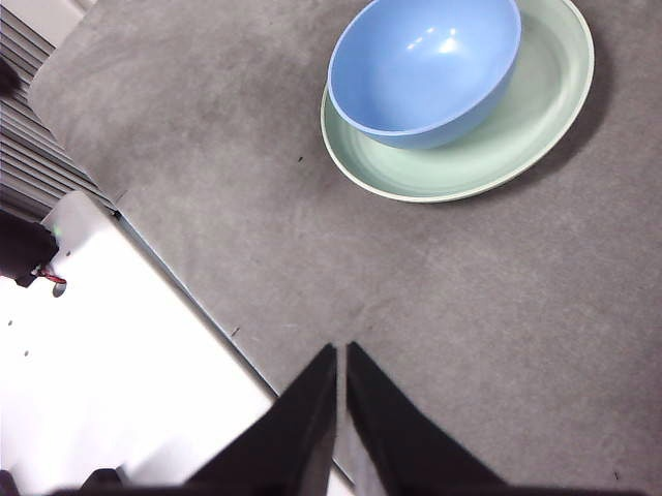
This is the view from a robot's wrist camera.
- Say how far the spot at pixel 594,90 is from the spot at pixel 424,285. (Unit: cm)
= 18.0
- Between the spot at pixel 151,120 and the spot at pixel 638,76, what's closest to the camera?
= spot at pixel 638,76
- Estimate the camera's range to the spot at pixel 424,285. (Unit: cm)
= 32.4
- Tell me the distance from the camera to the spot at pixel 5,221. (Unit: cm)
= 46.4
